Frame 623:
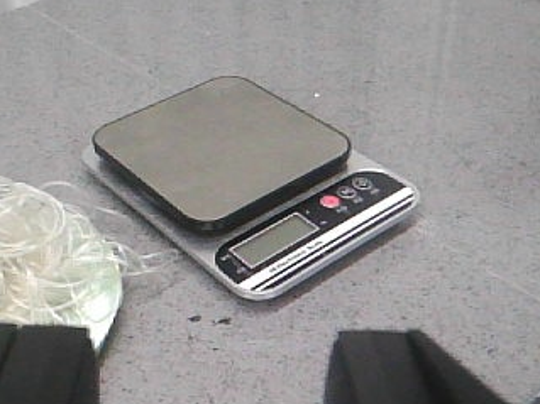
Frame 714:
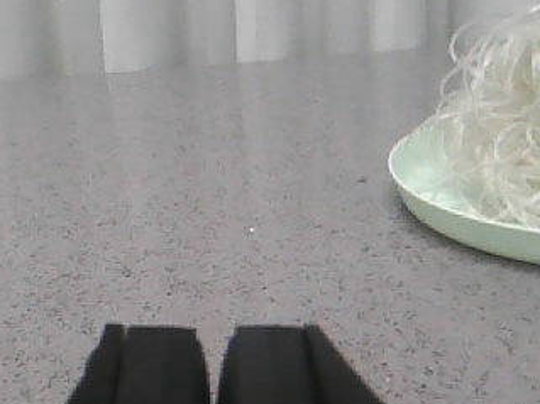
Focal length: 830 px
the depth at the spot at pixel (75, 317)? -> That's 13.4 inches.
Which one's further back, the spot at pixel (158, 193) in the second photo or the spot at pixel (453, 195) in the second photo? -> Looks like the spot at pixel (158, 193) in the second photo.
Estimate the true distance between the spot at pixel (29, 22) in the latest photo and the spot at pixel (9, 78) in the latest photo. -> It comes to 2.2 inches.
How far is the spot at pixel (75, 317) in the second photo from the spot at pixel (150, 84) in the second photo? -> My estimate is 16.7 inches.
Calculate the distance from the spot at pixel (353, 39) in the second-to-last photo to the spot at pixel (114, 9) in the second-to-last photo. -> My estimate is 9.8 inches.
